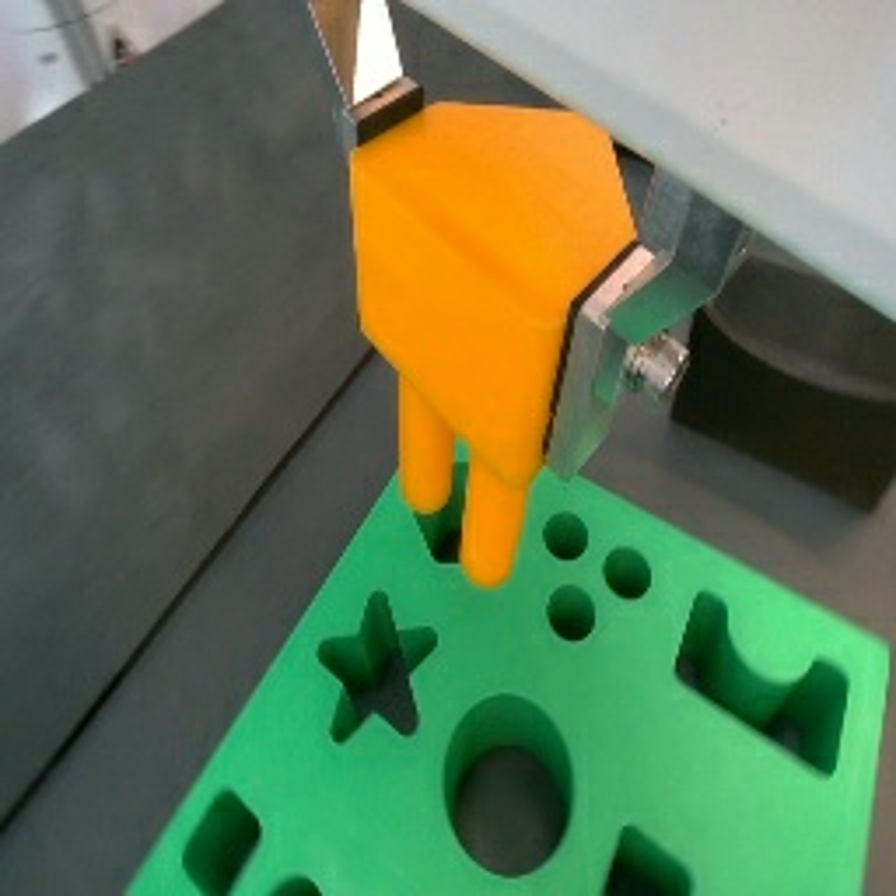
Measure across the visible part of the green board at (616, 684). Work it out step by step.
Real size ≈ 26.6 cm
Opposite edges: (260, 684), (883, 684)
Size in pixels = 883 - 260 = 623 px
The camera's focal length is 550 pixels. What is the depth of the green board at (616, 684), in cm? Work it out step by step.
Depth = focal length · real size / size in pixels = 550 · 26.6 / 623 = 23.5 cm
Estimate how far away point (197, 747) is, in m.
0.29
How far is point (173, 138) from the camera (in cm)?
35.6
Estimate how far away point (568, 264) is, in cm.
12.4
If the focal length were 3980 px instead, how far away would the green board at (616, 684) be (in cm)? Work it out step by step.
Depth = focal length · real size / size in pixels = 3980 · 26.6 / 623 = 169.9 cm
